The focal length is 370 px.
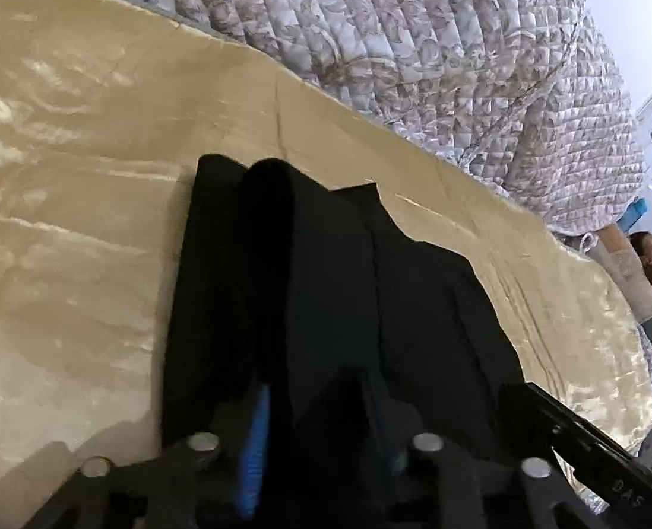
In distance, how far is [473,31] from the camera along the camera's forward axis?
1.311ft

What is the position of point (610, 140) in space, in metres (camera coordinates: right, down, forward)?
(0.695, -0.308, 0.652)

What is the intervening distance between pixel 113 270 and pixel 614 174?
1.090 metres

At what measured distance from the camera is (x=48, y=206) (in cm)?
12.2

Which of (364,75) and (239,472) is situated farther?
(364,75)

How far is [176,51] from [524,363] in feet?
1.361

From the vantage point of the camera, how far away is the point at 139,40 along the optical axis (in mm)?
248

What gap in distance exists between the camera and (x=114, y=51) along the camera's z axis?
0.711 feet

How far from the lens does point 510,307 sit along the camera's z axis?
337mm

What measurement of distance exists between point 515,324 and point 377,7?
41.1 centimetres

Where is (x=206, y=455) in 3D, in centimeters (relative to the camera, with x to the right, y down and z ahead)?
(-2.6, 4.2, 6.9)

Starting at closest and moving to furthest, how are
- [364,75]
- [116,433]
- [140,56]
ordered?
1. [116,433]
2. [140,56]
3. [364,75]

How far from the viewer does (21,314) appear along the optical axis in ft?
0.292

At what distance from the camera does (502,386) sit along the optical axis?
0.610 ft

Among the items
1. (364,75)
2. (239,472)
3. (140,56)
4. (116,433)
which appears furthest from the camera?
(364,75)

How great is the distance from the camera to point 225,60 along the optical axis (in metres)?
0.307

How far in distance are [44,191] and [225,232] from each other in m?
0.088

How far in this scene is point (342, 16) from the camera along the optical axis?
0.383 meters

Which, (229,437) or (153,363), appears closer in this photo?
(229,437)

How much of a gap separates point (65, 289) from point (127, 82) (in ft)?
0.597

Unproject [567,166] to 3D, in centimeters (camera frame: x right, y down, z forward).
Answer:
(55.5, -22.9, 68.4)

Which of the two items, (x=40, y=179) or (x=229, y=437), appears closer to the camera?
(x=229, y=437)

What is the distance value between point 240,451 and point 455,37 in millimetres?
526
